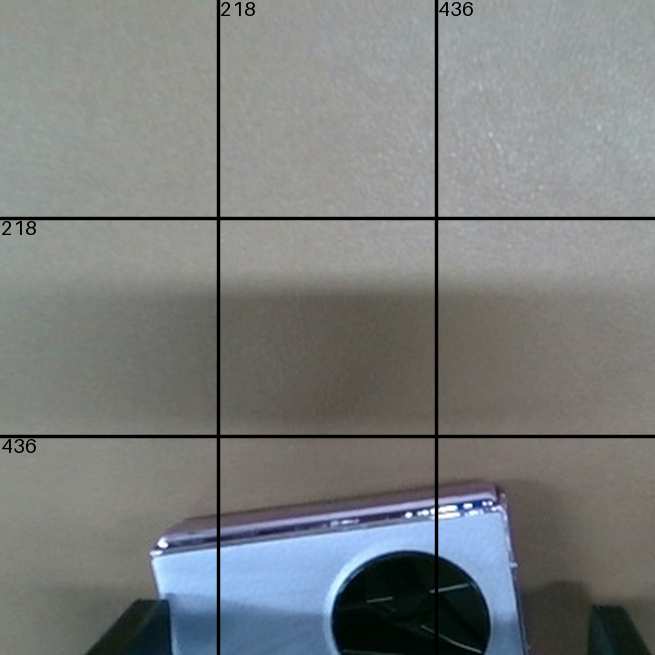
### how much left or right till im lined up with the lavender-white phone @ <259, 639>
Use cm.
left by 2.4

